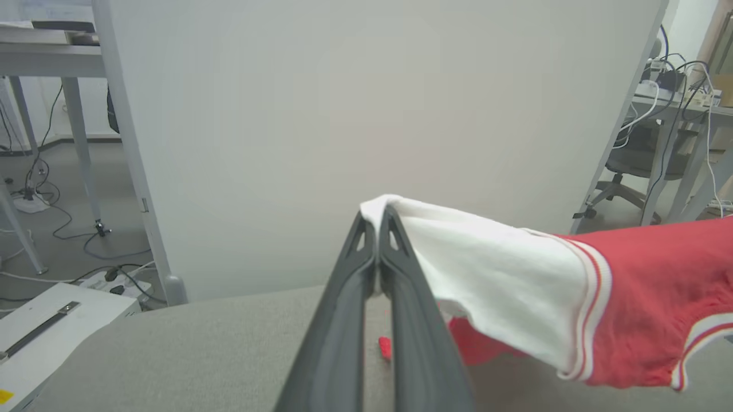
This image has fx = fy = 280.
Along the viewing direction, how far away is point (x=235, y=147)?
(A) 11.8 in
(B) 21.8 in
B

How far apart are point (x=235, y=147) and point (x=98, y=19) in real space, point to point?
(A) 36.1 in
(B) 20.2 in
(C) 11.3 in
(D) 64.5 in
C

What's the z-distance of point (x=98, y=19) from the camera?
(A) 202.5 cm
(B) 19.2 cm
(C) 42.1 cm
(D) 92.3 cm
C

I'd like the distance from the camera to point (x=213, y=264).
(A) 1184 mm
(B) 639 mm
B

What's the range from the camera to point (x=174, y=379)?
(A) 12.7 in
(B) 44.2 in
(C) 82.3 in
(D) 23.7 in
A

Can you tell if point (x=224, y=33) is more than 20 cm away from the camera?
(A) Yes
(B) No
A

